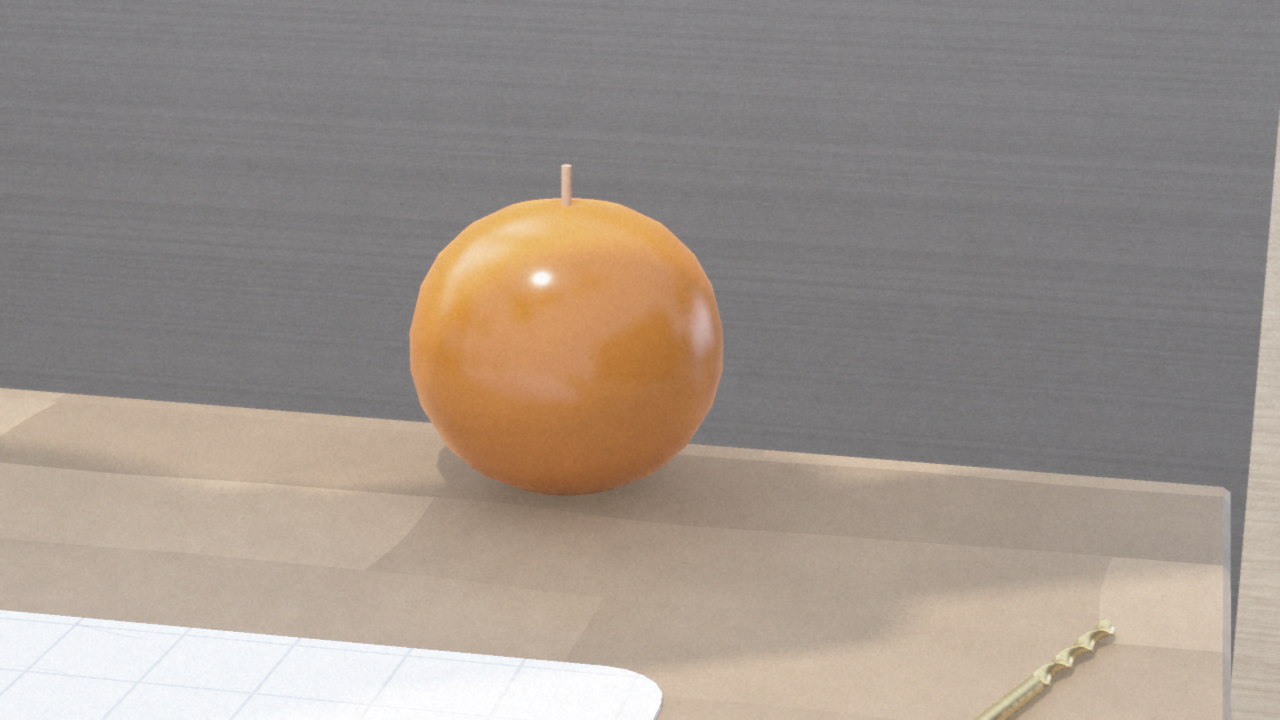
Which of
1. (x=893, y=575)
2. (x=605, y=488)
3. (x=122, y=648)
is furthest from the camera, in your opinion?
(x=605, y=488)

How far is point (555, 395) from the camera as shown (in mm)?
599

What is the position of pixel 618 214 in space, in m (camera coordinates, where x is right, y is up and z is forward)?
(-0.005, 0.037, 0.624)

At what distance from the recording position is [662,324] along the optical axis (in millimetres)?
606

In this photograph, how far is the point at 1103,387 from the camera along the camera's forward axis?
2.682 ft

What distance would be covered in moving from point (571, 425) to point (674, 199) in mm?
242

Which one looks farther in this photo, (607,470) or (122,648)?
(607,470)

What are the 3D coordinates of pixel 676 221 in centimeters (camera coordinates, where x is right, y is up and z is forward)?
(1.2, 4.7, 83.4)

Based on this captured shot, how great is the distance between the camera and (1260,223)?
791 mm

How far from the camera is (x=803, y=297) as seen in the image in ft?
2.73

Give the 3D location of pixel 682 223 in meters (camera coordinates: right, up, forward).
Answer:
(0.014, 0.046, 0.834)

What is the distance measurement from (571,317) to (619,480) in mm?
49

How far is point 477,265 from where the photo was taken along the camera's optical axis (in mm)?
610

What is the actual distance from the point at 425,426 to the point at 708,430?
0.18 m

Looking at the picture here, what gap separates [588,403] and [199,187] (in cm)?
31.4

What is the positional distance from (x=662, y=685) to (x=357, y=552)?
10.6cm

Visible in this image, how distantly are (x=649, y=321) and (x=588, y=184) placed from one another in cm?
24.0

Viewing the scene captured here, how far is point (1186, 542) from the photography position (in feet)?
2.00

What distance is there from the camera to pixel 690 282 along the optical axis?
2.029 ft

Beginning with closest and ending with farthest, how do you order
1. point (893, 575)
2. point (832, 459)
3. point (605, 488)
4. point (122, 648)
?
point (122, 648), point (893, 575), point (605, 488), point (832, 459)

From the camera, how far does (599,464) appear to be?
61.2cm

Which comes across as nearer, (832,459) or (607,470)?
(607,470)

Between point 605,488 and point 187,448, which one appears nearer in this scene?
point 605,488
